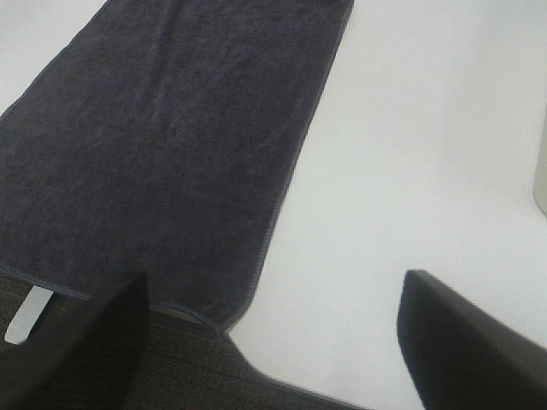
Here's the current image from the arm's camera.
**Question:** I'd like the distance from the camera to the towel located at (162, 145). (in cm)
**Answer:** Somewhere near 42 centimetres.

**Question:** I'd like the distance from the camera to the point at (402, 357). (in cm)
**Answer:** 31 centimetres, roughly.

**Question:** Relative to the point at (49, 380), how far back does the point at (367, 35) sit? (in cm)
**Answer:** Roughly 43 centimetres farther from the camera.

